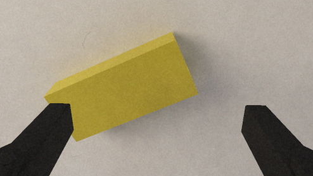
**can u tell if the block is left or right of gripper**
left

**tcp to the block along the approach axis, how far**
1.6 in

